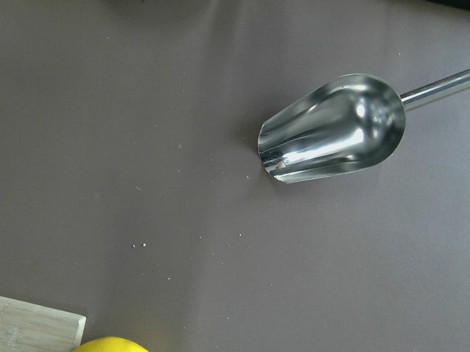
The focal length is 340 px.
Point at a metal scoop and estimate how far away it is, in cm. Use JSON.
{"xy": [335, 128], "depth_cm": 34.6}
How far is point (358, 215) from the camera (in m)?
0.367
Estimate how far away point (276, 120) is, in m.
0.355
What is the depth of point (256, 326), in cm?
35.4
